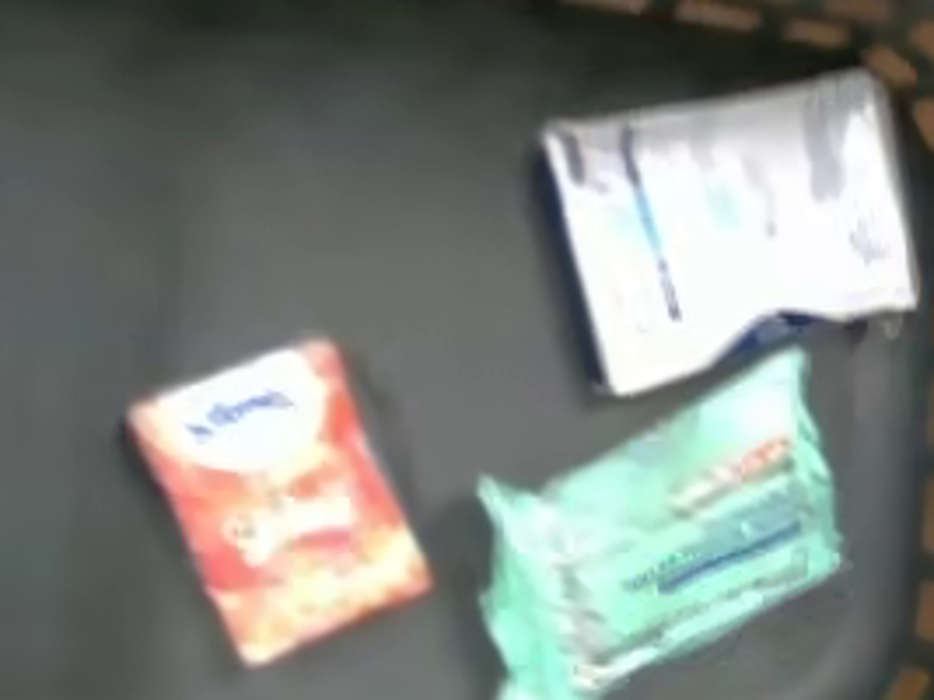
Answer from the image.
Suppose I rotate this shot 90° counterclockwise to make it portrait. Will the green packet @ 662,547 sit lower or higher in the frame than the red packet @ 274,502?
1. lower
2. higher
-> 2.
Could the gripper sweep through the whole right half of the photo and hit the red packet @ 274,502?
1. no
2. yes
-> 1.
